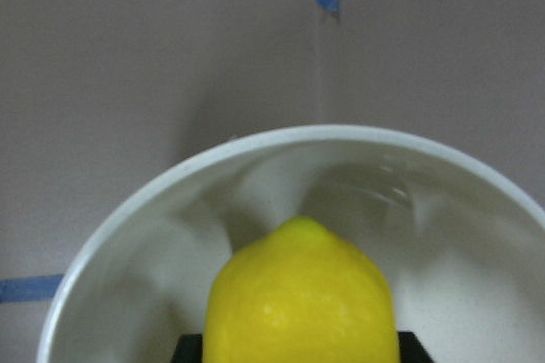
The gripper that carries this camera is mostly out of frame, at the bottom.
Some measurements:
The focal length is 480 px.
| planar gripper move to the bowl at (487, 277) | Right 7.9 centimetres and up 1.7 centimetres |
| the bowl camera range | 19.1 centimetres |
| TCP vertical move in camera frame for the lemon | Up |
